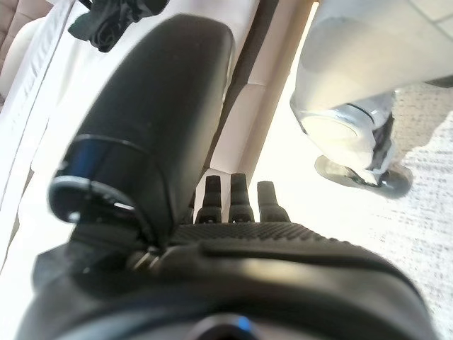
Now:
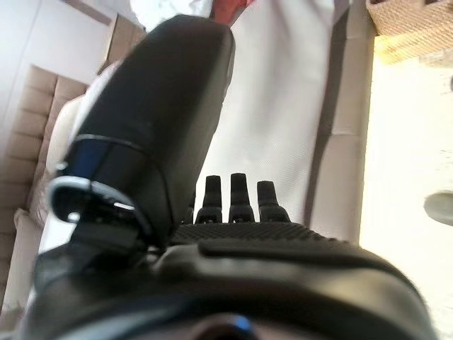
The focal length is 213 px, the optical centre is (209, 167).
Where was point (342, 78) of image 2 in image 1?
[265, 23]
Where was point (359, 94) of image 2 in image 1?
[277, 42]
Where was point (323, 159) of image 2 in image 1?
[232, 98]
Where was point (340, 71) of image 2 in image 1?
[265, 15]
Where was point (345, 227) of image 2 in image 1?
[239, 161]
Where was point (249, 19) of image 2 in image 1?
out of view
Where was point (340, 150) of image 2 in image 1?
[249, 92]
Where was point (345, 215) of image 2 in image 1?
[241, 151]
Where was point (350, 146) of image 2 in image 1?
[258, 91]
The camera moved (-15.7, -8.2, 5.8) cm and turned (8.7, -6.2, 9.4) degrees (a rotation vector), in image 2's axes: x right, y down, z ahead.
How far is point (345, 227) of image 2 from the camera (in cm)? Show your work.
Same point in image 1: (239, 161)
Lens distortion: small
Corrected for the turn = (239, 161) rotated by (-8.7, 6.2, -9.4) degrees = (264, 187)
Shift in x = 264 - 345 = -81 px
Pixels from centre = 264 - 209 = 55 px
Depth = (focal length * move right - pixels from centre * move ahead) / shift = (213 * (-15.7) - 55 * 5.8) / (-81) = (-3344.1 - 319) / (-81) = -3663.1 / (-81) = 45.2 cm
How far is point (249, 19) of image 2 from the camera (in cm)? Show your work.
Same point in image 1: out of view, so can't triangulate
Estimated depth ≈ 47.6 cm
